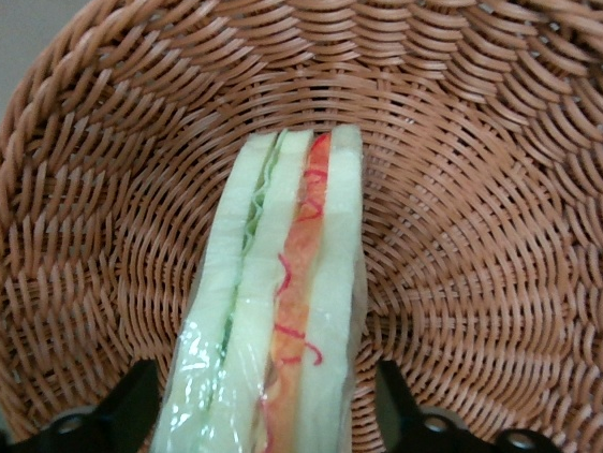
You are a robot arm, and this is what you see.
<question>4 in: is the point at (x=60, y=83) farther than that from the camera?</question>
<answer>yes</answer>
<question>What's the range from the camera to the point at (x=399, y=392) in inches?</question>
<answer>4.9</answer>
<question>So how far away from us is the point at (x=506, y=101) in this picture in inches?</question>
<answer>6.2</answer>
